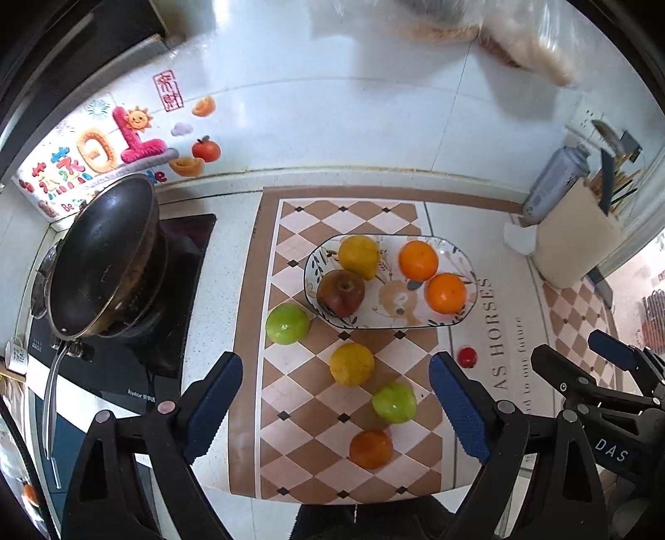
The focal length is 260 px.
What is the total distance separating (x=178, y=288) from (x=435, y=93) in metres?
0.55

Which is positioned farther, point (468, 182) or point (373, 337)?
point (468, 182)

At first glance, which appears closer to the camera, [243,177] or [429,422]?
[429,422]

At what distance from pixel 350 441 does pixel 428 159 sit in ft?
1.66

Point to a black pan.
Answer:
[104,258]

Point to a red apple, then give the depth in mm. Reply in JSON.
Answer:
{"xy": [341, 293], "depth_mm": 327}

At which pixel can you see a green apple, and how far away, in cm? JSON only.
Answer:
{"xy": [288, 323], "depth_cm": 32.9}

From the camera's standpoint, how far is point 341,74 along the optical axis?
285 mm

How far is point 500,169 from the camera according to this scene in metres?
0.42

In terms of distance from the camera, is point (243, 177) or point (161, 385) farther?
point (243, 177)

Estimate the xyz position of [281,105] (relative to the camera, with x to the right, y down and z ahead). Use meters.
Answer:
(-0.085, -0.286, 0.333)

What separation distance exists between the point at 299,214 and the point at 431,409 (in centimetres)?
40.2

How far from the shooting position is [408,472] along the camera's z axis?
0.28 m

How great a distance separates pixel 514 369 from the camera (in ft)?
1.09

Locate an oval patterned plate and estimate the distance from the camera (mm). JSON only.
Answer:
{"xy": [410, 310], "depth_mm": 375}

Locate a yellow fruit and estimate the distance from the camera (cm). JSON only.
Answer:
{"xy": [358, 256], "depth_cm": 35.4}

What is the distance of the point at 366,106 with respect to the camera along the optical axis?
0.34 metres

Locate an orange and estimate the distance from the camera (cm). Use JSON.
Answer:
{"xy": [371, 449], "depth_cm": 25.4}

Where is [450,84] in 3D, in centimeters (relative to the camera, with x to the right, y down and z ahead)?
(18.3, -31.2, 27.8)

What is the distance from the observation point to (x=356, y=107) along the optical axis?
34.0 centimetres

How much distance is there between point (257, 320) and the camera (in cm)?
37.7

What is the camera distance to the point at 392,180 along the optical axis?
47.6 cm

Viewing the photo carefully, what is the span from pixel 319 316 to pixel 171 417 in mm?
317
